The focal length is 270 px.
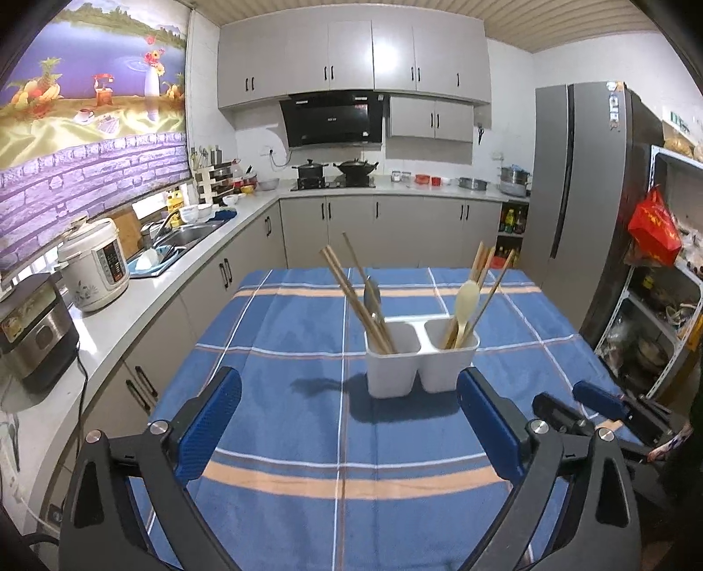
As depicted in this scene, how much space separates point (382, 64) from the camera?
5.420 feet

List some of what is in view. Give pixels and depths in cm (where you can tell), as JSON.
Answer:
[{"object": "desk", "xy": [273, 343], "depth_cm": 48.3}, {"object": "rice cooker", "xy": [95, 264]}, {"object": "white two-compartment holder", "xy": [420, 365], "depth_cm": 33.6}, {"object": "metal spoon", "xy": [372, 299], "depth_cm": 36.8}, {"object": "pale wooden spoon", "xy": [467, 299], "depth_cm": 35.9}]

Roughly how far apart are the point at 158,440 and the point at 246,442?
29.9 centimetres

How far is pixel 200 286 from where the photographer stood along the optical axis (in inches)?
38.21

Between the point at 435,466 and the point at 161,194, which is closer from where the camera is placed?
the point at 435,466

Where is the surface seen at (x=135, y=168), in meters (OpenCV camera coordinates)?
(-1.173, -0.682, 1.010)

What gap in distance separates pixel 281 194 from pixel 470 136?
181.5 cm

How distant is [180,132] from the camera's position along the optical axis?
1.348 m

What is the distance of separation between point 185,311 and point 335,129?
6.788 feet

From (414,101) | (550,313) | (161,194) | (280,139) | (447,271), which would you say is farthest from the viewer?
(280,139)

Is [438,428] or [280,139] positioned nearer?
[438,428]

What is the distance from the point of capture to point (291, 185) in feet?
7.824

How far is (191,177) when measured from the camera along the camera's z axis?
1609 millimetres

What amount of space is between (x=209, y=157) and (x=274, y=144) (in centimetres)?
75.1

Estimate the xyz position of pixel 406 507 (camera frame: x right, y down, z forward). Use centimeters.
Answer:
(6.4, 24.3, 22.9)

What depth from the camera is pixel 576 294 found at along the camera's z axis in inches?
49.09

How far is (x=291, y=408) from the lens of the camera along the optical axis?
0.359m

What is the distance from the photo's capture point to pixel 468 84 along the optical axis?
169.3cm
